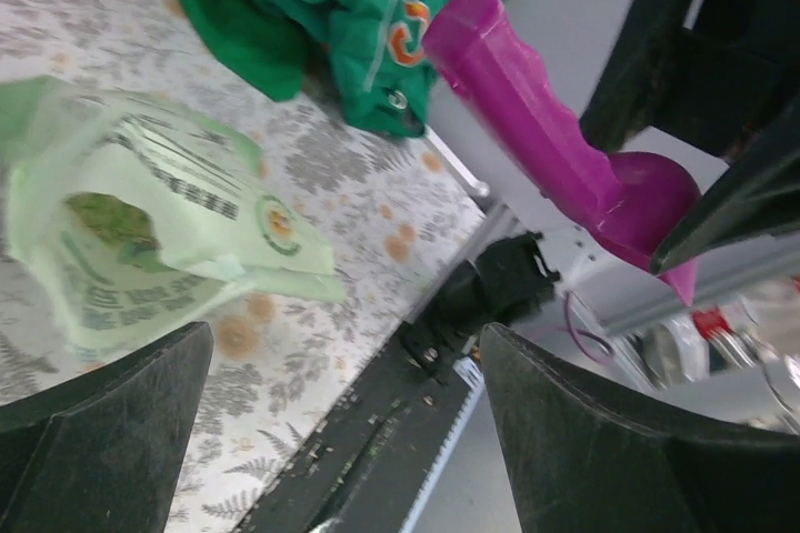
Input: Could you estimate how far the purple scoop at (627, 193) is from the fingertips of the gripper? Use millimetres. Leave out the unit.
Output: 134
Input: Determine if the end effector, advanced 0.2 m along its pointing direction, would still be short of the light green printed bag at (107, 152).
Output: No
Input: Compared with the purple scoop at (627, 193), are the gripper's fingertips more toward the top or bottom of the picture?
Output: Bottom
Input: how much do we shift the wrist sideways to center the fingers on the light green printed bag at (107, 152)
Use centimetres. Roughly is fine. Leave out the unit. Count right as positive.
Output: -12
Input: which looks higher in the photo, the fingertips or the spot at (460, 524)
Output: The fingertips
